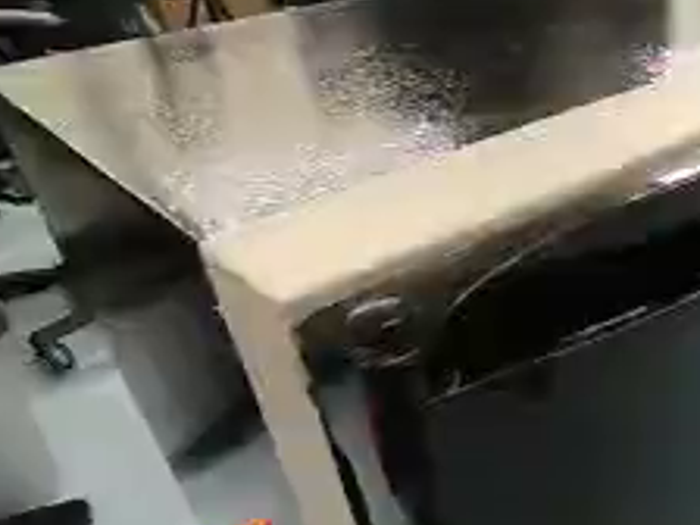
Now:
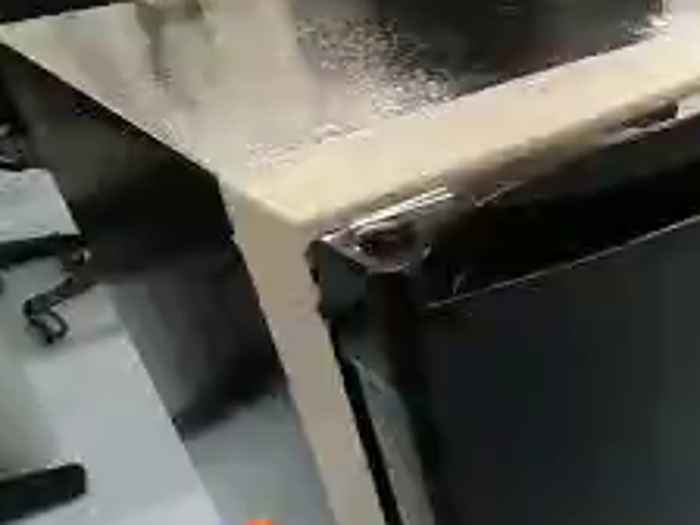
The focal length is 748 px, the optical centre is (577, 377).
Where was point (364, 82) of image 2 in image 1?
[363, 128]
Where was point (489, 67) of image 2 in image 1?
[491, 110]
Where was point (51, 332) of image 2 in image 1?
[58, 364]
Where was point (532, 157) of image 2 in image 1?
[547, 217]
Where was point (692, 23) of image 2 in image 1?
out of view
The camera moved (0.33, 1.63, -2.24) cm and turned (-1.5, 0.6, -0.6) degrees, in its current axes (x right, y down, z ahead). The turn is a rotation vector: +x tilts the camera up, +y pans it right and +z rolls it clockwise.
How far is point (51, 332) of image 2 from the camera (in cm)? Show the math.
In image 1: (58, 364)
Lens distortion: small
Corrected for the turn = (58, 364) rotated by (1.5, -0.6, 0.6) degrees = (46, 339)
Disparity in y = 339 − 332 = 7 px, too small to triangulate
Depth by eye ≈ 166.6 cm
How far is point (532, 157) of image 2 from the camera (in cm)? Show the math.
In image 1: (547, 217)
Lens distortion: small
Corrected for the turn = (547, 217) rotated by (1.5, -0.6, 0.6) degrees = (541, 196)
Disparity in y = 196 − 157 = 39 px
Pixels from centre = 196 − 377 = -181 px
Depth = (focal length × move down − pixels from centre × move ahead) / disparity = (748 × 1.63 − (-181) × (-2.24)) / 39 = (1219.24 − 405.44) / 39 = 813.8 / 39 = 20.9 cm
